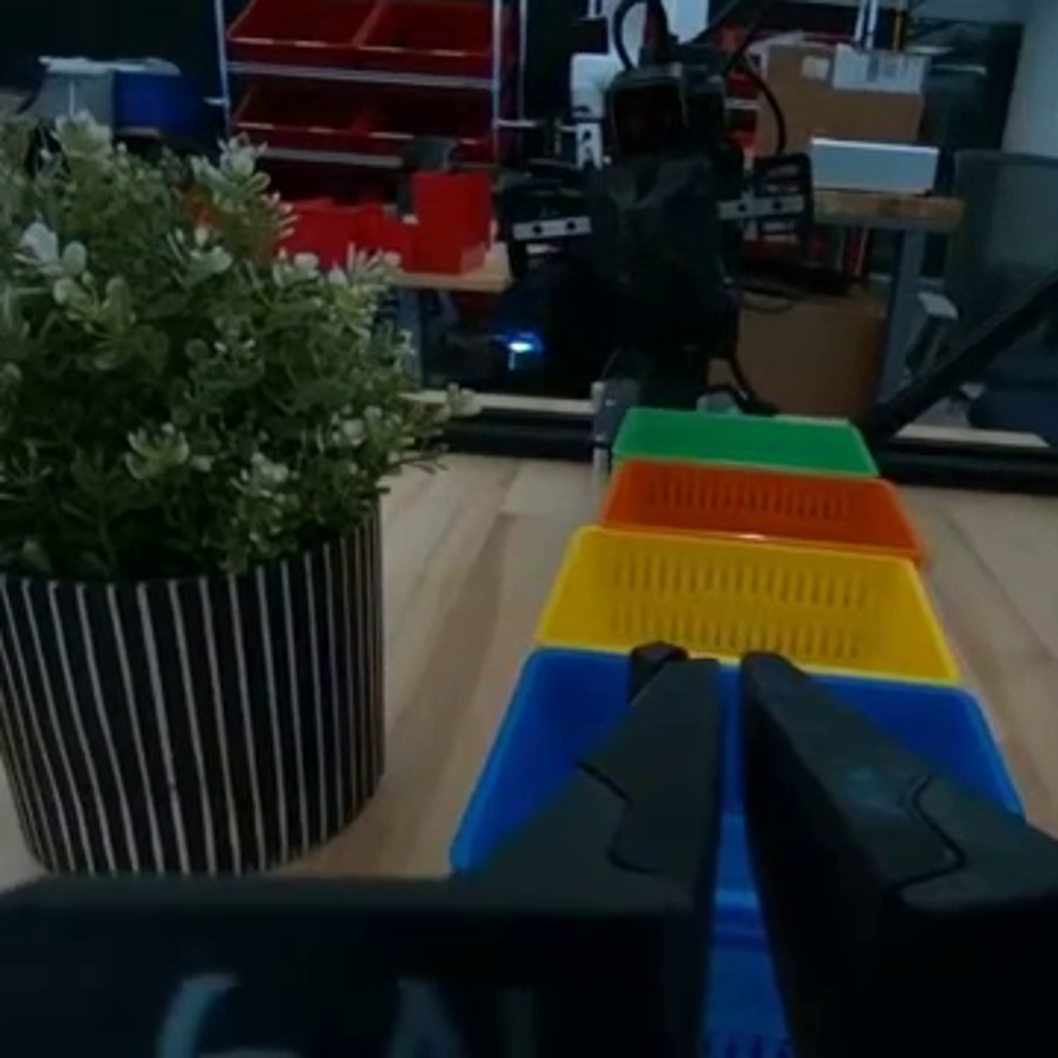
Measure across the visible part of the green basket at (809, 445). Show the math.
Real size ≈ 15.0 cm
Opposite edges: (619, 435), (865, 447)
Apparent size = sqrt((865 - 619)^2 + (447 - 435)^2) = 246 px
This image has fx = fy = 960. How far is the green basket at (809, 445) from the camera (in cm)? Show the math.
Depth = focal length * real size / apparent size = 960 * 15.0 / 246 = 58.5 cm
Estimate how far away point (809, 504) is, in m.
0.496
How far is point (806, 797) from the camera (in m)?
0.079
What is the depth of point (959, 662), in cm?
50.5
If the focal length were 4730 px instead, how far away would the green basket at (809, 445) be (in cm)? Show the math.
Depth = focal length * real size / apparent size = 4730 * 15.0 / 246 = 288.4 cm
